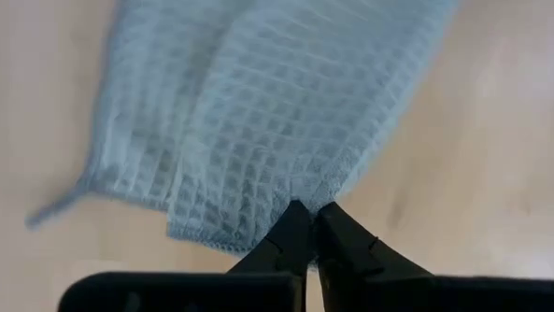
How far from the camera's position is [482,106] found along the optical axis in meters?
0.17

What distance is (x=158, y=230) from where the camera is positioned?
152 millimetres

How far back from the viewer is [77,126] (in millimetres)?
138

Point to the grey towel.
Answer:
(261, 115)

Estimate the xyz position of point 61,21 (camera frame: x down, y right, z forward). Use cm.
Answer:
(-5.7, -9.1, 12.8)

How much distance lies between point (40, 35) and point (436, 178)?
20.9 centimetres

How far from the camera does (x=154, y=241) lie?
154 millimetres

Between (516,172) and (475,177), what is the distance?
0.03 m

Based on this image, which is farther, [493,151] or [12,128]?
[493,151]

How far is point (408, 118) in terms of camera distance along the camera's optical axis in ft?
0.54

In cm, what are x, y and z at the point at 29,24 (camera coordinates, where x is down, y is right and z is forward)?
(-5.4, -10.2, 12.7)

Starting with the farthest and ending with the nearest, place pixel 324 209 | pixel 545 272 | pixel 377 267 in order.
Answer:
pixel 545 272
pixel 324 209
pixel 377 267

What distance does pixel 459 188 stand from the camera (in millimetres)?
180

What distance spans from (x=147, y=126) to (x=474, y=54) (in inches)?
6.72

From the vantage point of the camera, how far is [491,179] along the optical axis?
0.18 metres

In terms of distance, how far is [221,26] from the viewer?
0.12 metres

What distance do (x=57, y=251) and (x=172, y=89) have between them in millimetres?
102

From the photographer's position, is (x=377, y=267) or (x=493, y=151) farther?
(x=493, y=151)
